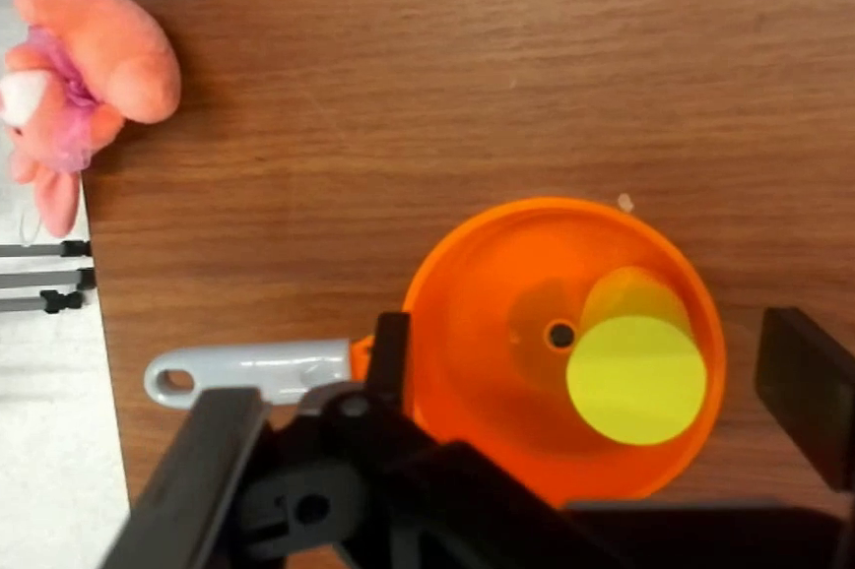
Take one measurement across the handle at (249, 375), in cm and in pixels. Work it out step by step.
Physical span ≈ 6.8 cm
Endpoints: (143, 381), (351, 370)
Apparent span = √((351 − 143)² + (381 − 370)²) = 208 px
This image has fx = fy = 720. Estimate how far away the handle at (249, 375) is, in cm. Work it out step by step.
Depth = focal length × physical span ÷ apparent span = 720 × 6.8 ÷ 208 = 23.5 cm
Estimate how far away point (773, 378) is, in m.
0.158
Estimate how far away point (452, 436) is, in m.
0.216
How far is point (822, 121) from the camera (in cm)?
20.5
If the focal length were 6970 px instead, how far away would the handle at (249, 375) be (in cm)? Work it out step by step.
Depth = focal length × physical span ÷ apparent span = 6970 × 6.8 ÷ 208 = 227.9 cm
